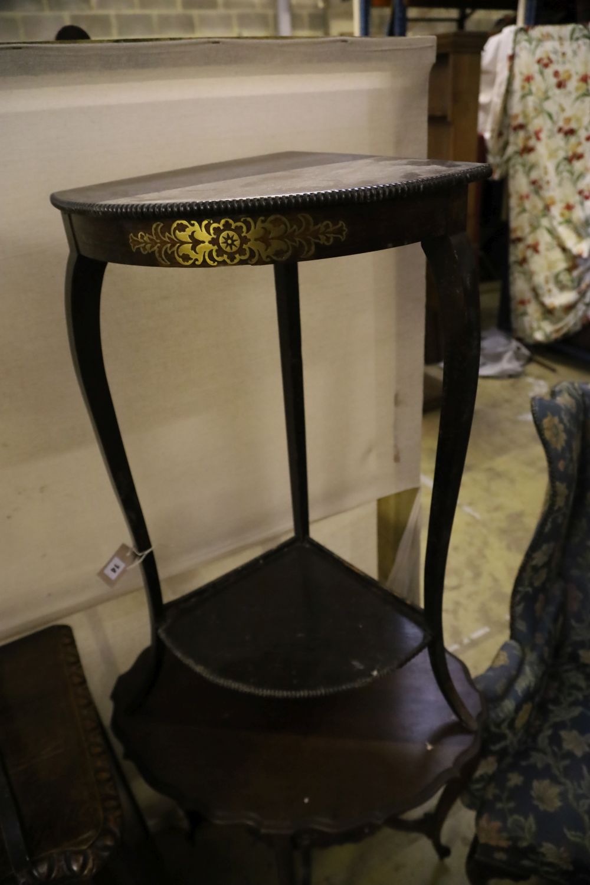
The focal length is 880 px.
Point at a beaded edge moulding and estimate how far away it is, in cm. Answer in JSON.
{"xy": [277, 202], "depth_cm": 93.3}
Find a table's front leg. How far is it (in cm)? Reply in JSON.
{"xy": [450, 428], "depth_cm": 116.9}
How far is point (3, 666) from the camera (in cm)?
148.6
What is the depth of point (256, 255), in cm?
97.2
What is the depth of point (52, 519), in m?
1.526
